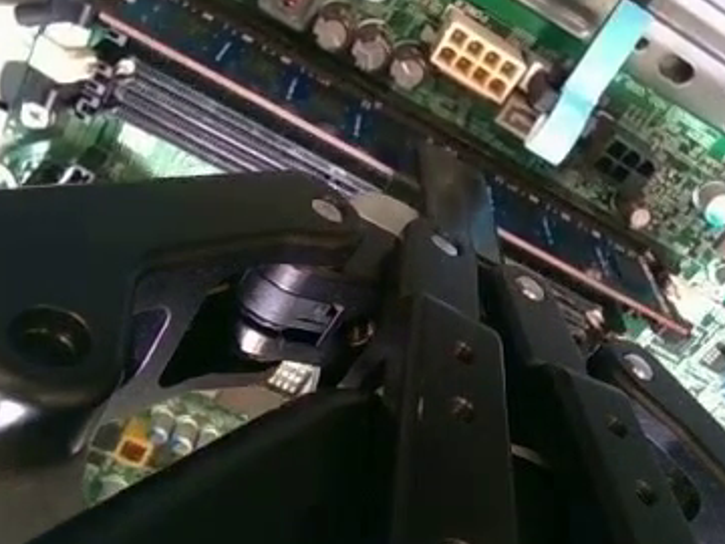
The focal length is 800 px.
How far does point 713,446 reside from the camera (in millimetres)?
104

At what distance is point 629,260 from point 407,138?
0.059 meters

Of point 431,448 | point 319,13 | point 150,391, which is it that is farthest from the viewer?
point 319,13

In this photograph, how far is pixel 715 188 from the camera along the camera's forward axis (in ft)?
0.601

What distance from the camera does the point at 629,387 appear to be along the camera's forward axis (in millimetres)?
113

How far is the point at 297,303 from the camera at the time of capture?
0.109 m

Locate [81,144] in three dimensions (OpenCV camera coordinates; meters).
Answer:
(-0.066, -0.030, 0.190)

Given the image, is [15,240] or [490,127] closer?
[15,240]

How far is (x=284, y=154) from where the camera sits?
183mm

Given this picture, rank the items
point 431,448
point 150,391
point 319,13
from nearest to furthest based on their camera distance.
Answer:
point 431,448 < point 150,391 < point 319,13

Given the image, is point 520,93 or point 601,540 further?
point 520,93

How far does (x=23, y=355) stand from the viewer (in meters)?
0.070

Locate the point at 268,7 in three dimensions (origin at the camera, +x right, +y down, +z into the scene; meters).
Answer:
(-0.019, -0.055, 0.163)

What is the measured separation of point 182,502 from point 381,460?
19mm

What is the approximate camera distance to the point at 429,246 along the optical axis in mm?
119

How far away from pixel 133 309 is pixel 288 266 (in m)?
0.024

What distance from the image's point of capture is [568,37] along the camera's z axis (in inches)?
6.66

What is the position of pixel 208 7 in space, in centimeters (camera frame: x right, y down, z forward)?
(-3.2, -5.5, 16.3)

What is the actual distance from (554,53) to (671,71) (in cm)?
3.4

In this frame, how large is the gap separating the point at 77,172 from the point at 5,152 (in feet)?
0.056

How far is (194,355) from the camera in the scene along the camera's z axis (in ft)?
0.345

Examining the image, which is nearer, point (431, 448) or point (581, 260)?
point (431, 448)

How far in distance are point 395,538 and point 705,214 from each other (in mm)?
146
